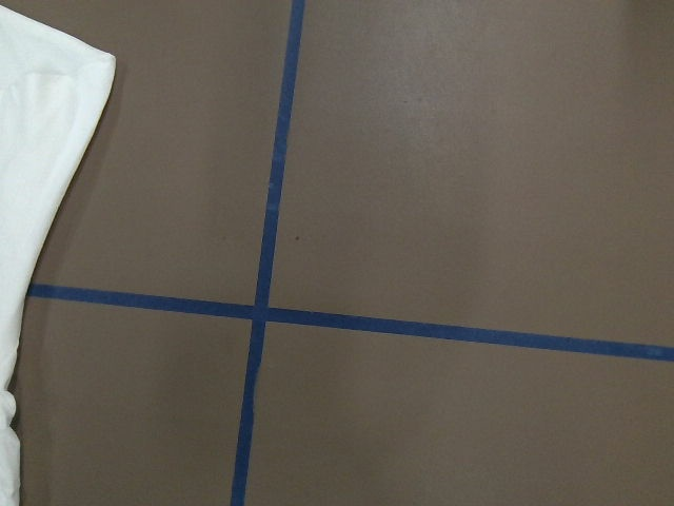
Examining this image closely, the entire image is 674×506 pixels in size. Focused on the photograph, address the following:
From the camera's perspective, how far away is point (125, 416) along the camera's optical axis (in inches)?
13.80

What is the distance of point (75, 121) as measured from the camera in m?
0.371

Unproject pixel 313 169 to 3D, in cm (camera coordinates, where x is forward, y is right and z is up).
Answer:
(36.3, -1.9, 6.1)

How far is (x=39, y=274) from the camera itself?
0.363 metres

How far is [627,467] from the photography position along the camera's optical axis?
33.5 centimetres

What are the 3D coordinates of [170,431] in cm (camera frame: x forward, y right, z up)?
(34.8, -12.0, -12.9)

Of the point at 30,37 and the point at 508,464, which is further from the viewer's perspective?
the point at 30,37

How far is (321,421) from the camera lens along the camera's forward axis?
346 millimetres

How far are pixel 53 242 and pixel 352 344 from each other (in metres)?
0.236

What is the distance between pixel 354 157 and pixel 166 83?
155 millimetres

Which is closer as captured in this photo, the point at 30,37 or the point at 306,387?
the point at 306,387

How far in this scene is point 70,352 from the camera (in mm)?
356

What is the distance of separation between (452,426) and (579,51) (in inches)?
11.49

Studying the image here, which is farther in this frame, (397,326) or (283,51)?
(283,51)

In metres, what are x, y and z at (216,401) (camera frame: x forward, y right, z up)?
(0.349, -0.087, -0.107)

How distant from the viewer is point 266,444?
0.345 m

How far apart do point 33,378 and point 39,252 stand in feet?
0.304

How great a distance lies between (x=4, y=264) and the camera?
0.360 m

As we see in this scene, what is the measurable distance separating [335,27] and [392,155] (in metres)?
0.109

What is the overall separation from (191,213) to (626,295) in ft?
1.052

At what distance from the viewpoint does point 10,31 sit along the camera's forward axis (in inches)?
15.05
